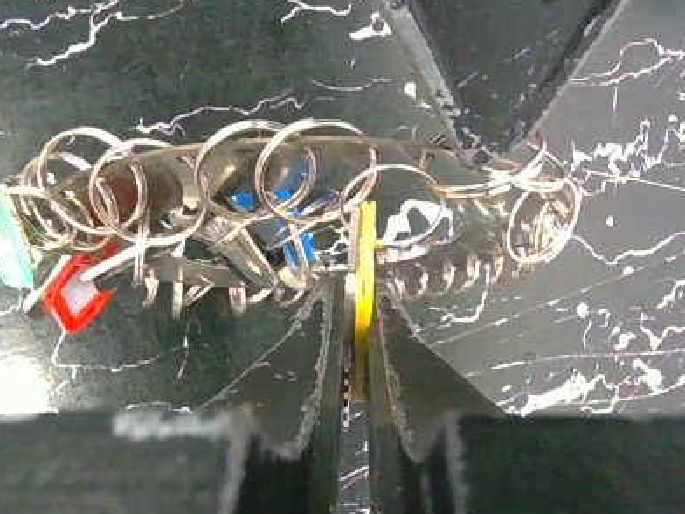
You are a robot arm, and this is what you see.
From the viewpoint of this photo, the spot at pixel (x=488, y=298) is 315mm away.
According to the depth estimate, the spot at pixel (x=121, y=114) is 261mm from the camera.
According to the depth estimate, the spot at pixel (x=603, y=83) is 348mm from the camera.
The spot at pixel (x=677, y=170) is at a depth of 364mm.
